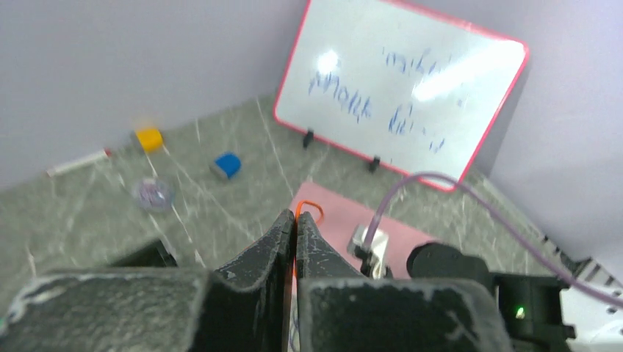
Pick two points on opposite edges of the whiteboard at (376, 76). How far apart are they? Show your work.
True size: about 41.3 cm
Opposite edges: (294, 46), (493, 119)
Size in the image = sqrt((493 - 294)^2 + (119 - 46)^2) = 212 px
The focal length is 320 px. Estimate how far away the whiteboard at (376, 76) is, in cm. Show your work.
Distance from the camera = focal length * true size / size in the image = 320 * 41.3 / 212 = 62.3 cm
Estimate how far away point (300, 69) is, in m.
0.656
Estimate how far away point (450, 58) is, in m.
0.586
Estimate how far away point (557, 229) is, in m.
0.689
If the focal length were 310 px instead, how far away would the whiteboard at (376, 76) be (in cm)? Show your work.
Distance from the camera = focal length * true size / size in the image = 310 * 41.3 / 212 = 60.4 cm
